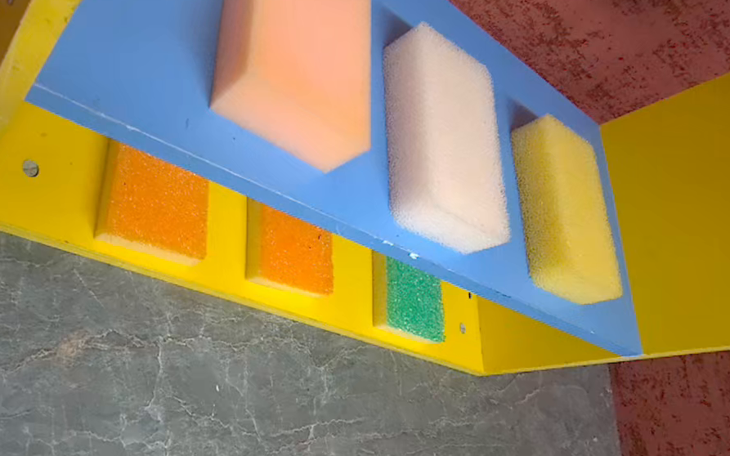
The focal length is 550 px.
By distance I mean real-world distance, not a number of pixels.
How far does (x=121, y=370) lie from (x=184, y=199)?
0.359 feet

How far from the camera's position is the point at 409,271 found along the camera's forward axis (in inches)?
19.97

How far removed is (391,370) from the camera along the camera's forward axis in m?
0.504

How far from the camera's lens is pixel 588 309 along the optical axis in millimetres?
461

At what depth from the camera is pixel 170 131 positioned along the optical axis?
216 millimetres

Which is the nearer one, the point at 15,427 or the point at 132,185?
the point at 15,427

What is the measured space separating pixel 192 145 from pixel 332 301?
9.96 inches

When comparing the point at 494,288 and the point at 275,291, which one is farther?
the point at 275,291

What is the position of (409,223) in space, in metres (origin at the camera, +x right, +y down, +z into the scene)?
(0.020, -0.002, 0.314)

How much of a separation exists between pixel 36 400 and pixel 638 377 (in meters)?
0.808

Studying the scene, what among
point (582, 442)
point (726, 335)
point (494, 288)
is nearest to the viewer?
point (494, 288)

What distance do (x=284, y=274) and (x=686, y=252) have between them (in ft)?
1.054

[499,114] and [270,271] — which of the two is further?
[499,114]

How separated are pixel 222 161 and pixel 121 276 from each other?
0.145 meters

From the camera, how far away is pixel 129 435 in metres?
0.304

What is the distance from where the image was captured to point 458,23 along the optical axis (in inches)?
17.13

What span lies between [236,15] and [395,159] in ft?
0.383

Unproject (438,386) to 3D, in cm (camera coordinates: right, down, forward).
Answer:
(6.1, 13.9, 54.9)

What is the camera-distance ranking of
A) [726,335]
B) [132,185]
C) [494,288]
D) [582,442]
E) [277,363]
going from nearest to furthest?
[132,185]
[494,288]
[277,363]
[726,335]
[582,442]

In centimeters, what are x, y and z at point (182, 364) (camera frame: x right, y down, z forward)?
(-12.1, 8.5, 34.6)

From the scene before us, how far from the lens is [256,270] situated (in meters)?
0.387

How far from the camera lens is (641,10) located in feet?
2.060

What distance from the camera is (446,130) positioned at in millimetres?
325
